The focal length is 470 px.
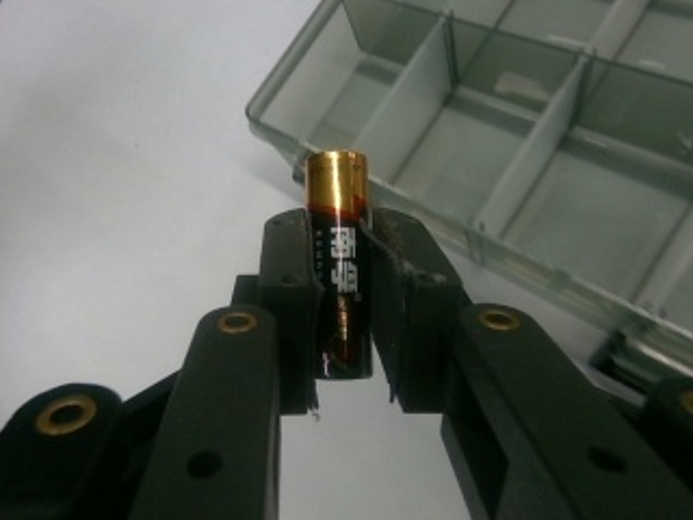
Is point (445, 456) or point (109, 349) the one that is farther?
point (109, 349)

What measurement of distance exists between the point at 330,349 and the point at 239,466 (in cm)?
4.4

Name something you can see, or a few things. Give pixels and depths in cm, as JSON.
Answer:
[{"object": "copper-gold cap", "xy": [336, 183], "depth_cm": 9.1}]

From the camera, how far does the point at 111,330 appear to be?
21.4 cm

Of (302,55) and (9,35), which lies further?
(9,35)

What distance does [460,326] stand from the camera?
0.239 feet

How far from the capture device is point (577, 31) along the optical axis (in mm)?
195

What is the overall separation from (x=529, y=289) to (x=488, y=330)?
0.105m

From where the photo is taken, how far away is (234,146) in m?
0.226

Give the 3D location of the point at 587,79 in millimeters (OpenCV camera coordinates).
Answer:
(75, -56, 153)

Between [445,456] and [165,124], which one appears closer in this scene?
[445,456]

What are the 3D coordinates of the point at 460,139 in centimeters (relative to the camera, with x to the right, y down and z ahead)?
(4.5, -4.8, 19.4)

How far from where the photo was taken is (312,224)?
92 mm

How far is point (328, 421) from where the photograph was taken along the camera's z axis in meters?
0.176

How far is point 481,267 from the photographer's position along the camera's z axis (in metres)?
0.175

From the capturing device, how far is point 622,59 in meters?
0.186

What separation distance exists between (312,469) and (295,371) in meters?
0.115

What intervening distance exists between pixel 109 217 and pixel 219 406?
0.215 m
